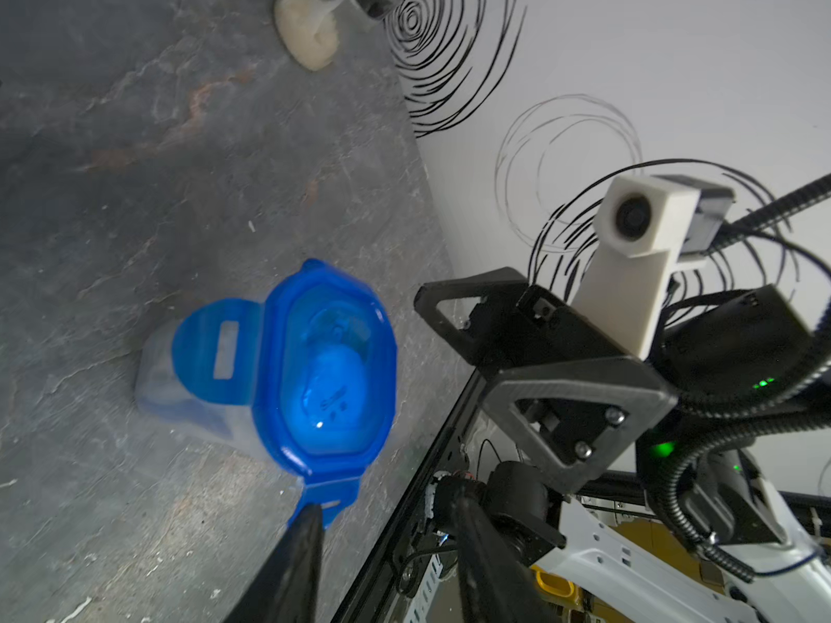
Left of the end effector or right of it, where's the blue lid near <323, 409>?

Left.

Along the line the hand is pointing, how far ahead of the fingertips does the blue lid near <323, 409> lie?

Roughly 4.5 cm.

